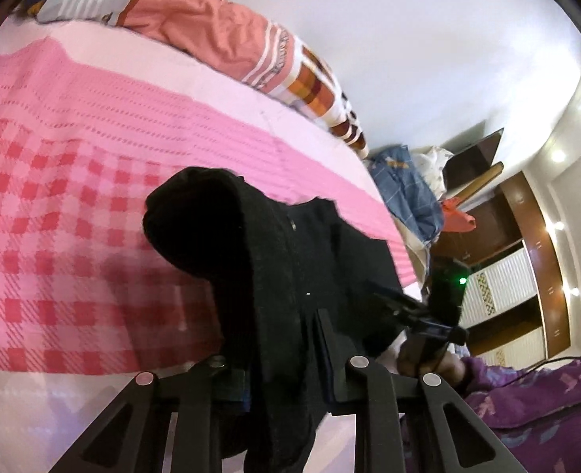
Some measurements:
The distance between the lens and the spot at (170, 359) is 0.127m.
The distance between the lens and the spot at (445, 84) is 0.737m.
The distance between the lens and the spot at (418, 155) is 1.174m.
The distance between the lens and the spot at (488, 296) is 2.328m.
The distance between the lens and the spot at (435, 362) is 0.269m.
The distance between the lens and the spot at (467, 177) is 1.852m.
